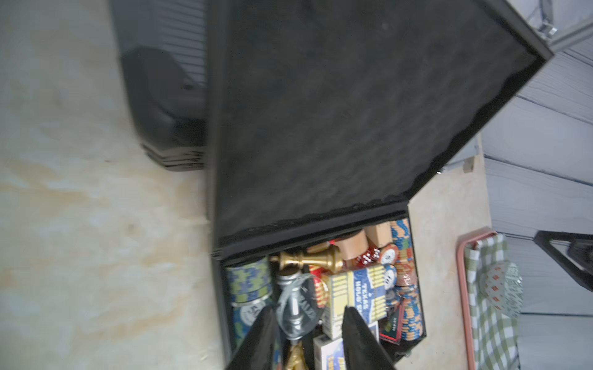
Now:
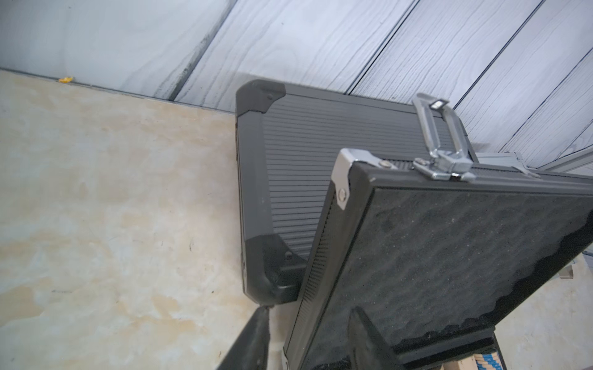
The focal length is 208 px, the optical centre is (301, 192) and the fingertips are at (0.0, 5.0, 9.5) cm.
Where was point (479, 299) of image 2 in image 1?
[401, 175]
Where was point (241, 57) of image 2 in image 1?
out of view
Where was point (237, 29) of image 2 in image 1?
out of view
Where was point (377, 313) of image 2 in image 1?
[304, 170]
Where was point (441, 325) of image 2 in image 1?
[367, 198]
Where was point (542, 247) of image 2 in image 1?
[460, 118]
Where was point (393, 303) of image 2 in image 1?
[320, 158]
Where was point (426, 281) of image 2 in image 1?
[352, 132]
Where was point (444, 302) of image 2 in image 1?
[371, 171]
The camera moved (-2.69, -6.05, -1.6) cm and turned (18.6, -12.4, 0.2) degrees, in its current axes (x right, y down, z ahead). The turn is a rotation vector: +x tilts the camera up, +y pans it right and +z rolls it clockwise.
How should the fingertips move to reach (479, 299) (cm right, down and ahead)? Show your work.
Match in image 1: (401, 175)
Lens distortion: small, but non-square pixels can throw off triangulation
Estimated depth ~ 22.0 cm
Right of the camera ~ 18.9 cm
Down from the camera ~ 10.6 cm
Offset = (right, down, depth) - fingertips = (18.9, 10.6, 22.0) - (0.0, 5.0, 9.5) = (18.9, 5.6, 12.5) cm
Between the fingers? no
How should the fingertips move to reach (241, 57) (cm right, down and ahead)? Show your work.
Match in image 1: out of view, so can't triangulate
Estimated depth ~ 24.6 cm
Right of the camera ~ -7.2 cm
Down from the camera ~ -15.0 cm
Offset = (right, down, depth) - fingertips = (-7.2, -15.0, 24.6) - (0.0, 5.0, 9.5) = (-7.2, -20.0, 15.1) cm
Between the fingers? no
